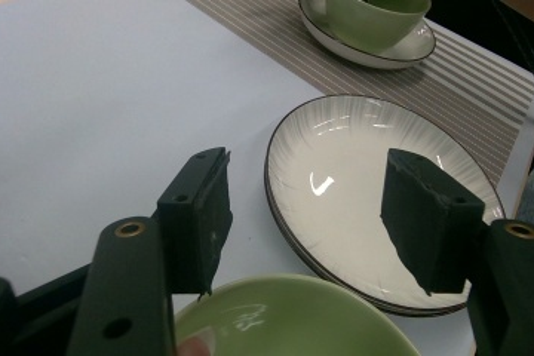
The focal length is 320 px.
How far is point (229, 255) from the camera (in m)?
0.214
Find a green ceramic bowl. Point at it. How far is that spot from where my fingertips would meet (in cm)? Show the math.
Where the fingertips would meet: at (314, 183), depth ~ 11.2 cm
Green ceramic bowl: at (370, 24), depth ~ 34.3 cm
Forward = object depth - fingertip depth = 34.3 - 11.2 = 23.1 cm
Right of the fingertips ~ 8.0 cm
Down from the fingertips ~ -16.6 cm
Distance = sqrt(forward**2 + right**2 + down**2) = sqrt(23.1**2 + 8.0**2 + (-16.6)**2) = 29.5 cm
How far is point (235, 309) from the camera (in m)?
0.127
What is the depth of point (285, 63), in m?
0.356
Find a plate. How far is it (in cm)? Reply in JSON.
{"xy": [335, 137], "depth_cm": 27.9}
